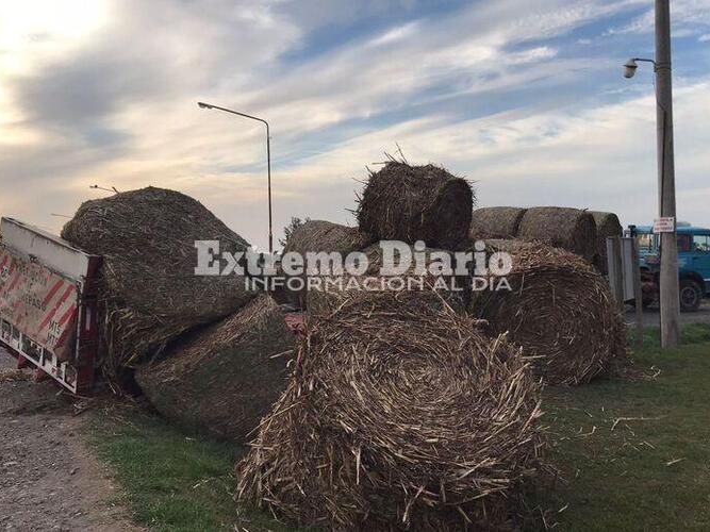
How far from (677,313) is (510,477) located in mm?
9667

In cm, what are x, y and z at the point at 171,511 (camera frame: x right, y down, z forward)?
(-115, 154, 413)

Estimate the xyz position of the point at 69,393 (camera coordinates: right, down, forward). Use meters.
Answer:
(-3.02, 1.34, 6.94)

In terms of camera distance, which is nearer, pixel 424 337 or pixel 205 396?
pixel 424 337

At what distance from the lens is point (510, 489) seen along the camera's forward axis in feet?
12.6

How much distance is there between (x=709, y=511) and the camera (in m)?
4.55

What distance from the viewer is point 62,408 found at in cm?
669

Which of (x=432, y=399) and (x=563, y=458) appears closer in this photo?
(x=432, y=399)

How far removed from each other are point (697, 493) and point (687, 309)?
16016 millimetres

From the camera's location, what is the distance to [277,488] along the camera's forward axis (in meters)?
4.34

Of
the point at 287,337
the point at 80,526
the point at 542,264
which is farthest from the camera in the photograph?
the point at 542,264

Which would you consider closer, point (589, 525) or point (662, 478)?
point (589, 525)

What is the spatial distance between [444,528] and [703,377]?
701cm

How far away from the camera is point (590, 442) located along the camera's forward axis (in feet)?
20.3

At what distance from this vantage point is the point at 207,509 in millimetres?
4269

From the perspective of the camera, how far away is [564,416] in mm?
7201

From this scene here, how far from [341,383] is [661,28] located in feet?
37.2

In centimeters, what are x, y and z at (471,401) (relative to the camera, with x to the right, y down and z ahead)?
(72, 84, 407)

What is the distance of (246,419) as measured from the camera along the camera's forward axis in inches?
237

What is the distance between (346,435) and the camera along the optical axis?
12.3ft

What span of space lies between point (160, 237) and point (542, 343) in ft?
17.4

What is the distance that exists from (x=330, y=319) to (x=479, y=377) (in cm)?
109

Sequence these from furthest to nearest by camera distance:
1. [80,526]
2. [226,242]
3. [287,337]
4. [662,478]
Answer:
1. [226,242]
2. [287,337]
3. [662,478]
4. [80,526]
